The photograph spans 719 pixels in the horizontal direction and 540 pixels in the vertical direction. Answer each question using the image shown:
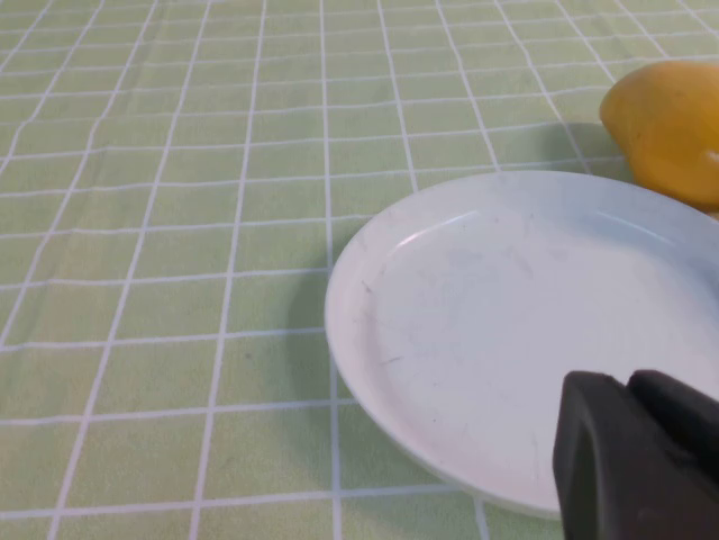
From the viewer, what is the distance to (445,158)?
39.1cm

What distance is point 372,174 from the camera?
38.2 centimetres

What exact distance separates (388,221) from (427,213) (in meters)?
0.023

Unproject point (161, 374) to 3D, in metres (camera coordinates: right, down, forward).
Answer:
(-0.080, 0.039, 0.280)

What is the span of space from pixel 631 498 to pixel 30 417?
250mm

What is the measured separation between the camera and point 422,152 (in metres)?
0.396

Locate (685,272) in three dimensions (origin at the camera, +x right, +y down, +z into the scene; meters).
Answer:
(0.146, -0.003, 0.303)

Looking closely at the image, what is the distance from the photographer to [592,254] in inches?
12.44

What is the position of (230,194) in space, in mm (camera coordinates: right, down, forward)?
(-69, -47, 375)

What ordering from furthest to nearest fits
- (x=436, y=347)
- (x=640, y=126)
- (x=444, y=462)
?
(x=640, y=126), (x=436, y=347), (x=444, y=462)

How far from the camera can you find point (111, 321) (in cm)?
30.5

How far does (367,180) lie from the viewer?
1.238 feet

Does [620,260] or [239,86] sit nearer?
[620,260]

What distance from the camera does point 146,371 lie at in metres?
0.282

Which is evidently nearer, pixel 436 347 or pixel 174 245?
pixel 436 347

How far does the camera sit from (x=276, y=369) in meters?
0.278

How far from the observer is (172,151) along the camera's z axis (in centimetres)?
41.2

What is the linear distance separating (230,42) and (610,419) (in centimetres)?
49.8

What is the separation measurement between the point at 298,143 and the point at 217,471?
226 millimetres

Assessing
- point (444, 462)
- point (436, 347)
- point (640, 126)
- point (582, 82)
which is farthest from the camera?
point (582, 82)

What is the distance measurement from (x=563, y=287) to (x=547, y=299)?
0.037 feet

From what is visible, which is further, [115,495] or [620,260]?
[620,260]

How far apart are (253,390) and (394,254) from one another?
94mm
